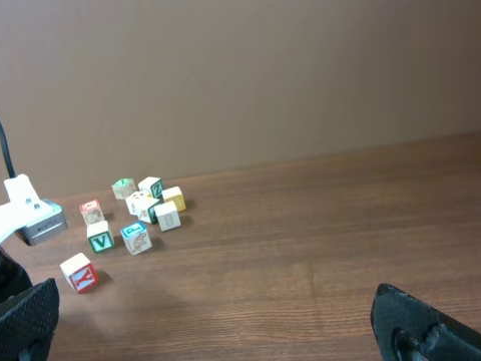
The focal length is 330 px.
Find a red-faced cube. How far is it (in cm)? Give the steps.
Position in the image: (76, 267)
Opposite edges: (71, 257), (88, 288)
Size in pixels = √((88 - 71)² + (288 - 257)²) = 35 px
True size ≈ 4.3 cm
Distance from the camera = focal length · true size / size in pixels = 330 · 4.3 / 35 = 40.5 cm
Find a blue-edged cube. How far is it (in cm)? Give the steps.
Position in the image: (99, 232)
Opposite edges: (96, 224), (104, 249)
Size in pixels = √((104 - 96)² + (249 - 224)²) = 26 px
True size ≈ 3.8 cm
Distance from the camera = focal length · true size / size in pixels = 330 · 3.8 / 26 = 48.2 cm
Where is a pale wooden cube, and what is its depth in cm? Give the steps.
Position in the image: (134, 235)
Opposite edges: (130, 224), (142, 251)
Size in pixels = √((142 - 130)² + (251 - 224)²) = 30 px
True size ≈ 3.9 cm
Distance from the camera = focal length · true size / size in pixels = 330 · 3.9 / 30 = 42.9 cm
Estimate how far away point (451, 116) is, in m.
0.58
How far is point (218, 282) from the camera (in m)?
0.36
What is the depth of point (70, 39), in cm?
54.3
